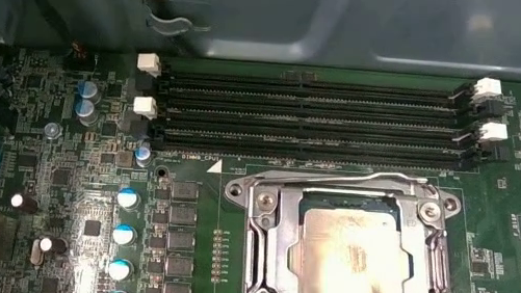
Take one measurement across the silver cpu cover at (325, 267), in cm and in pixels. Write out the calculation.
Real size ≈ 8.3 cm
Endpoints: (244, 266), (448, 269)
Size in the image = √((448 - 244)² + (269 - 266)²) = 204 px
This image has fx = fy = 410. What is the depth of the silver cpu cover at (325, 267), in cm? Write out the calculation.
Distance from the camera = focal length · real size / size in the image = 410 · 8.3 / 204 = 16.7 cm
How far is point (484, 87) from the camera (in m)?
0.17
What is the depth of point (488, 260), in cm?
17.4
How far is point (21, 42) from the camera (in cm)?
19.0
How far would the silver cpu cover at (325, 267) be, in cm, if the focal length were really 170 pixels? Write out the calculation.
Distance from the camera = focal length · real size / size in the image = 170 · 8.3 / 204 = 6.9 cm
